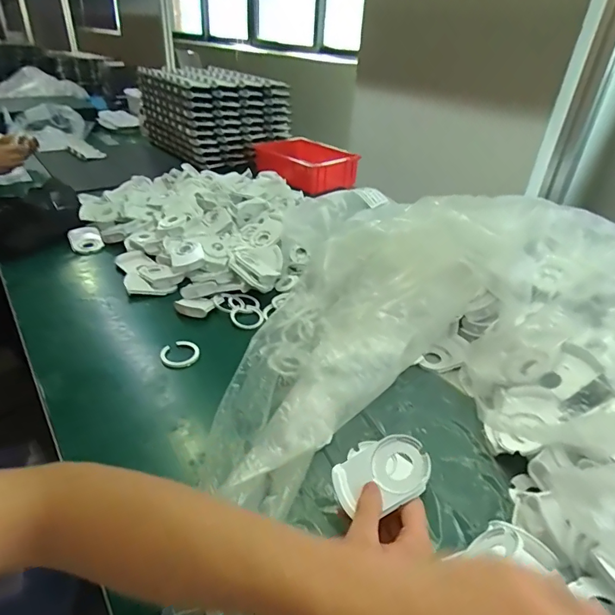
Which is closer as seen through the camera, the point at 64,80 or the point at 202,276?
the point at 202,276

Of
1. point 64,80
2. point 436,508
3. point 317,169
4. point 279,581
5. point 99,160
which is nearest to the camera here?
point 279,581

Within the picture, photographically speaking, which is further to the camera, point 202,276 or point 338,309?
point 202,276

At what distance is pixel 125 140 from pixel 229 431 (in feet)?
5.398

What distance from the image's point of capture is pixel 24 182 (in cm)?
114.6

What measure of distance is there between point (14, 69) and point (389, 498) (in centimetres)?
252.9

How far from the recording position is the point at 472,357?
0.563 metres

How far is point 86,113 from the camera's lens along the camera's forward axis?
1.701 m

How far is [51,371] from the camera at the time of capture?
564 millimetres

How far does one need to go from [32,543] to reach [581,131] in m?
1.010

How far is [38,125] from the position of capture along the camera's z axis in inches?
61.49

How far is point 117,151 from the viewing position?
1.503 metres

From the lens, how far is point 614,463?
0.347 m

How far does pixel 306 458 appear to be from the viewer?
17.11 inches

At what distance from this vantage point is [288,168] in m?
1.245

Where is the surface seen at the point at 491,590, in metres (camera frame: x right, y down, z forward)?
(0.094, 0.144, 0.218)

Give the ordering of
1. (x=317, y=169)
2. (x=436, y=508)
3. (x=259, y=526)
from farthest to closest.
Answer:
(x=317, y=169)
(x=436, y=508)
(x=259, y=526)

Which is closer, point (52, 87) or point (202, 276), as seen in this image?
point (202, 276)

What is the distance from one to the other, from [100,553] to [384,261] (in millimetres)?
460

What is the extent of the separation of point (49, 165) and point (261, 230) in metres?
1.035

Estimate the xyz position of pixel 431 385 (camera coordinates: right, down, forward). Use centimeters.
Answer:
(16.8, 10.6, 57.9)

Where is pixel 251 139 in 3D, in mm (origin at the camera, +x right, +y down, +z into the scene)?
(-195, -582, 1478)

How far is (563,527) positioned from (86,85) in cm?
257.3
